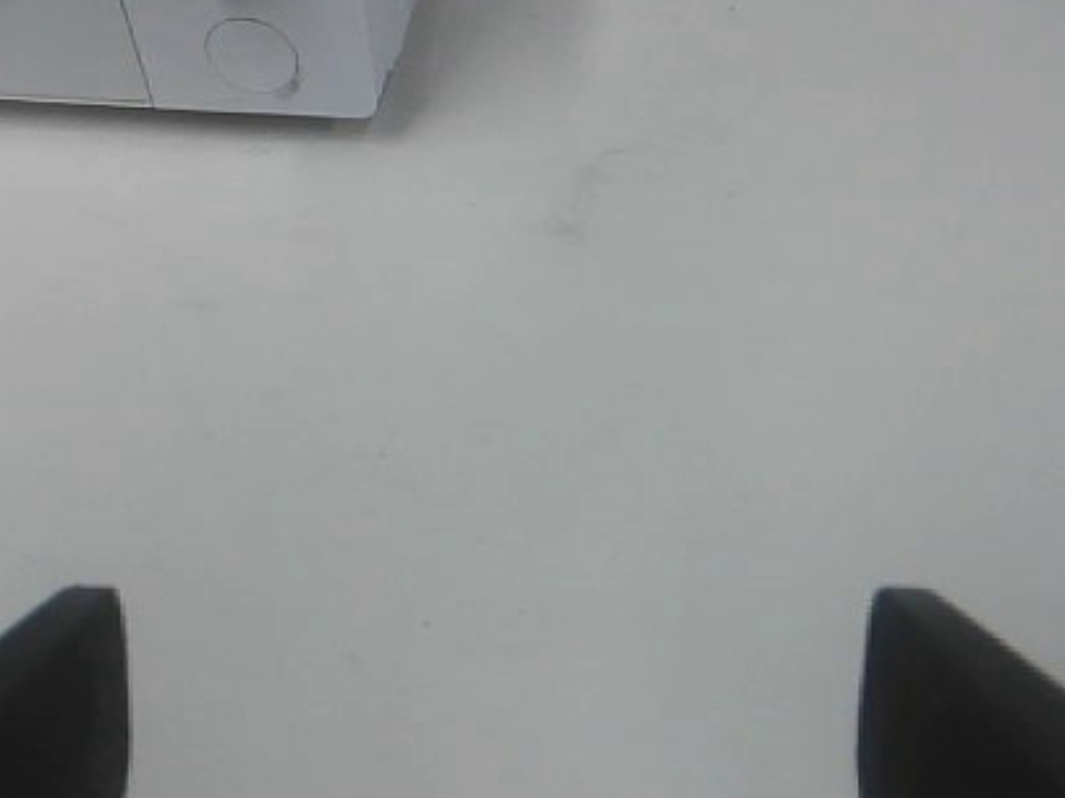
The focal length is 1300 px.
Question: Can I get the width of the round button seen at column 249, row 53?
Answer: Looks like 3.5 cm.

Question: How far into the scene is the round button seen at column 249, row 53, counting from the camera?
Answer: Depth: 50.7 cm.

